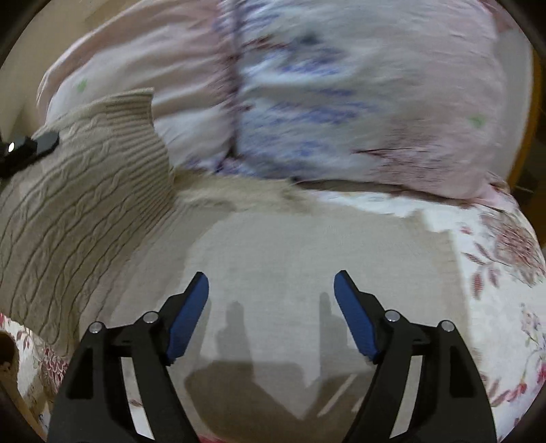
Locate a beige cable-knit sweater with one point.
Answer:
(94, 199)

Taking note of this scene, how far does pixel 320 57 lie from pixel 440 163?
0.183 metres

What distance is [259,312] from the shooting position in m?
0.149

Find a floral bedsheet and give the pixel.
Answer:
(494, 279)

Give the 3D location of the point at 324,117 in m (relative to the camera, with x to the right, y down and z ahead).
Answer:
(0.055, -0.112, 0.198)

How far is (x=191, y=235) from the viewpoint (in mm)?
213

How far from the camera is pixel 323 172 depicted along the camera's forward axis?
0.787 ft

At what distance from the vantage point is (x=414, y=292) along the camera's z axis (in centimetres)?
14.1

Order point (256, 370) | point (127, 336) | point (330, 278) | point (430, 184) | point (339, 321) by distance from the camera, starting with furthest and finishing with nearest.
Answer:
1. point (430, 184)
2. point (330, 278)
3. point (339, 321)
4. point (256, 370)
5. point (127, 336)

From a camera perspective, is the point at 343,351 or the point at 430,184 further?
the point at 430,184

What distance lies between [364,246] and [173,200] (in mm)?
225

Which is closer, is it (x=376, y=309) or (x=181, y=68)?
(x=376, y=309)

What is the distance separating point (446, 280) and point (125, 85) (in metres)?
0.404

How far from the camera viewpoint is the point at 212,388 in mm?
92

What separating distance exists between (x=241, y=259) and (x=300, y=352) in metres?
0.101

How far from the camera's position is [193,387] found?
9.2 cm

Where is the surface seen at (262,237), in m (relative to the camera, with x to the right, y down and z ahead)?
(-0.009, 0.014, 0.207)

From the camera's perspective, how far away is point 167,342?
62 millimetres

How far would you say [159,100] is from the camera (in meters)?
0.194
